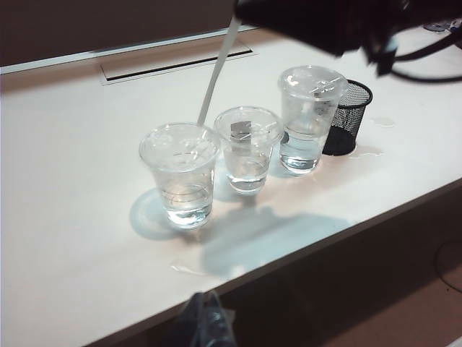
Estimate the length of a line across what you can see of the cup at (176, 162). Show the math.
True span ≈ 13.3 cm
Edge pixels: (169, 220), (182, 123)
Apparent span = sqrt((182 - 169)^2 + (220 - 123)^2) = 98 px
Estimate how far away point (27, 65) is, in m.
0.775
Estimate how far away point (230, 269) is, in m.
0.408
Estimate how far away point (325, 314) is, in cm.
113.6
